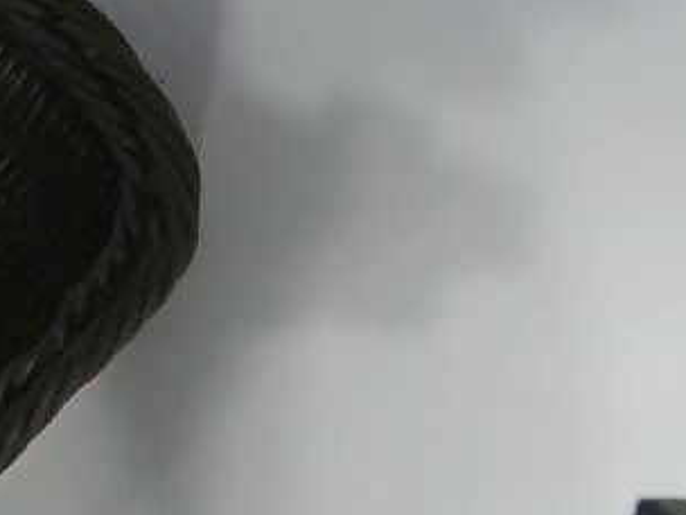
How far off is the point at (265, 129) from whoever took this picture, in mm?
344
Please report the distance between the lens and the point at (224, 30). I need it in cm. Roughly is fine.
35
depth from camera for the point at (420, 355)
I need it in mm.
326
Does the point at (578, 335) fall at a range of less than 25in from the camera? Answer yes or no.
Yes
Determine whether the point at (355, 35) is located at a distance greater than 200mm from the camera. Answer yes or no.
Yes
